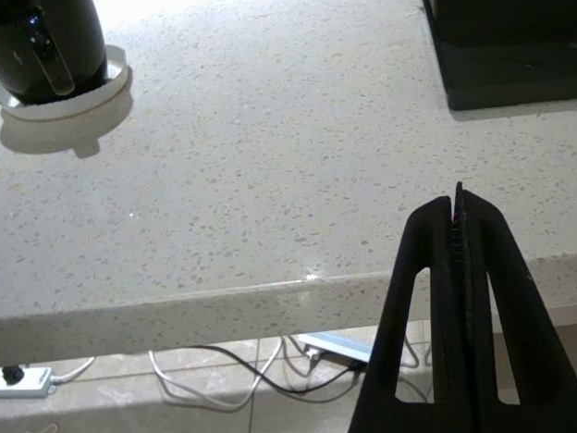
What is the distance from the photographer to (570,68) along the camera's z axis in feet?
1.208

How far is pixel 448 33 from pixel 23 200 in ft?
0.972

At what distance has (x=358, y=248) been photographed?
0.964 ft

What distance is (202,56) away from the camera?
1.577ft

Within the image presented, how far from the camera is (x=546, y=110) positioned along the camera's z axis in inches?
13.74

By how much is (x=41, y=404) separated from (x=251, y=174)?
1.227 metres

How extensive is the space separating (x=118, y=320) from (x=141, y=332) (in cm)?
1.3

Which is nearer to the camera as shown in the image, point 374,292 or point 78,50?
point 374,292

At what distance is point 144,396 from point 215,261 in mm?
1112

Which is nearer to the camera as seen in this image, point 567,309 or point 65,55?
point 567,309

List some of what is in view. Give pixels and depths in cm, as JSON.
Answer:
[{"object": "small black cup", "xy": [27, 18], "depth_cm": 41.8}, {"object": "white saucer", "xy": [84, 104], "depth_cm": 44.4}]

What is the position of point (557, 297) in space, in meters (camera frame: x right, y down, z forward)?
(0.135, 0.041, 0.283)

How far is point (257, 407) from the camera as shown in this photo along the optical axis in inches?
48.77

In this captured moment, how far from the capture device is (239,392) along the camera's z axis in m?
1.277

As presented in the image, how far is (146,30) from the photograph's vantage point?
0.540 m

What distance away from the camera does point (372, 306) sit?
292mm

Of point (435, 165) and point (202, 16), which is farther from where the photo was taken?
point (202, 16)

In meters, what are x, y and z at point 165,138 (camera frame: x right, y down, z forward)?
(-0.075, -0.049, 0.402)
